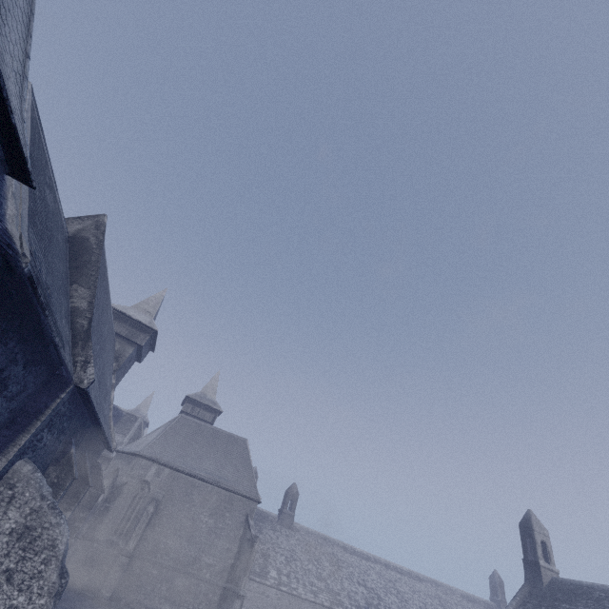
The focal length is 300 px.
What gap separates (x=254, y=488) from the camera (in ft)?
80.5

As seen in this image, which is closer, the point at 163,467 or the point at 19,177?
the point at 19,177

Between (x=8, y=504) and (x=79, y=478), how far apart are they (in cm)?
801

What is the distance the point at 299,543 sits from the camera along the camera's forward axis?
3675 centimetres

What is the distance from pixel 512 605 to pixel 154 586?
23.7 metres

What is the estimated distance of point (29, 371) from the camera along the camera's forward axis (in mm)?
8328

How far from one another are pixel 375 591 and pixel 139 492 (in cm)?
3185

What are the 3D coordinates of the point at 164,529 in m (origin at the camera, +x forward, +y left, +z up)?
(21.33, 9.83, -15.76)

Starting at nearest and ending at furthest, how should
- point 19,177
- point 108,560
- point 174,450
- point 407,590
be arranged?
point 19,177, point 108,560, point 174,450, point 407,590

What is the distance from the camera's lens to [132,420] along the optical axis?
102ft

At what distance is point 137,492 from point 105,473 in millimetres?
3363

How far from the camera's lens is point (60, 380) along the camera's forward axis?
9812mm

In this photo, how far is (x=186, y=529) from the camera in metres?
21.6

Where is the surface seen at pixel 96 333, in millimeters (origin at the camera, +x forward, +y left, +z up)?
(13664, 9330, -1302)

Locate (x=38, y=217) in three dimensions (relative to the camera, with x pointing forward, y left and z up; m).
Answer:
(7.32, 6.39, 2.09)

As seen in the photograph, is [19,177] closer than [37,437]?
Yes

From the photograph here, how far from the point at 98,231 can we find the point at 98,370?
21.8ft

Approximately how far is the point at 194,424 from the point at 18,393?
71.6ft

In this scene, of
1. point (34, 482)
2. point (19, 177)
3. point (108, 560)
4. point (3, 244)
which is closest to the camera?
point (19, 177)

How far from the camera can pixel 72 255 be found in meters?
12.2

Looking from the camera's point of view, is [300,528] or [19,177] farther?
[300,528]

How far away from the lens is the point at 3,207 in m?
5.58

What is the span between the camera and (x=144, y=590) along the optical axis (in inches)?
758
